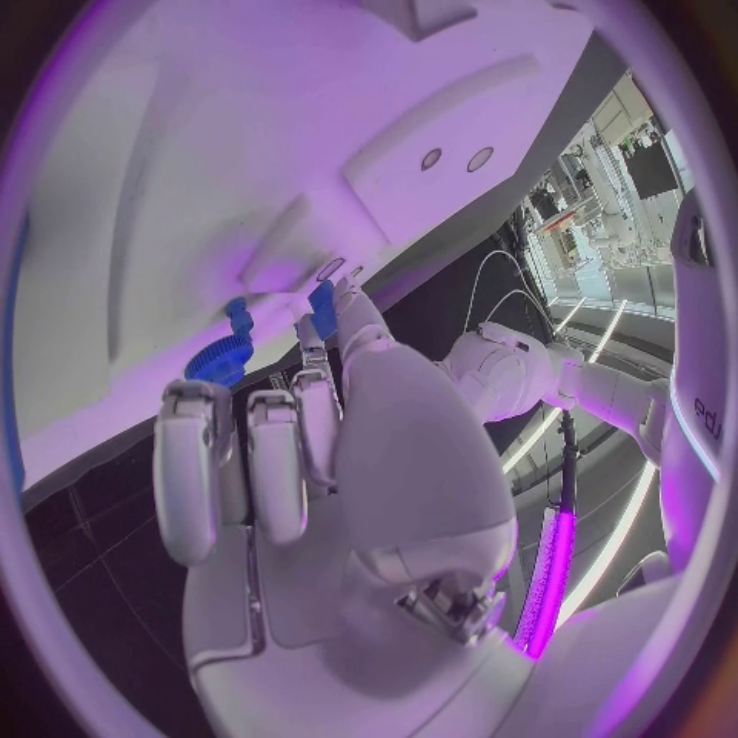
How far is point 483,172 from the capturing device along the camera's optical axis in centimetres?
11.8

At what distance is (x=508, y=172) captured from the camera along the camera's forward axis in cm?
13.8

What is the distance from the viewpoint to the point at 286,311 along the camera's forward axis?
0.594 feet

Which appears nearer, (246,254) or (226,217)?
(226,217)

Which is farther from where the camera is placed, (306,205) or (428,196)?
(428,196)

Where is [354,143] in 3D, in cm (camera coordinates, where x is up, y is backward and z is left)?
(7.2, -6.4, 0.3)

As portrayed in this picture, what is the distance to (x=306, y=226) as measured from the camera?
0.290 feet

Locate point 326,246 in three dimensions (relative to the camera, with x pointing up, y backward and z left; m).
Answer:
(0.058, -0.114, 0.021)

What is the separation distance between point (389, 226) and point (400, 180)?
0.040 m

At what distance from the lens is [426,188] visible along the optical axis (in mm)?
108

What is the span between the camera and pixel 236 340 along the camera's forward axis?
143 millimetres

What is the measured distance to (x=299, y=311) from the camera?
170 mm

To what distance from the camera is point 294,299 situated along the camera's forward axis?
16.7cm

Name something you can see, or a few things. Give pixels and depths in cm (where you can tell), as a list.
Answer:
- board (231, 140)
- gear (220, 362): 13.5 cm

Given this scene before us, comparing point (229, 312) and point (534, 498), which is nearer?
point (229, 312)

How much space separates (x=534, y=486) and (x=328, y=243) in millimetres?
3640

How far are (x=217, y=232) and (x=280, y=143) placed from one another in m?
0.036

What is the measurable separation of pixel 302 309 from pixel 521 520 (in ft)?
10.895
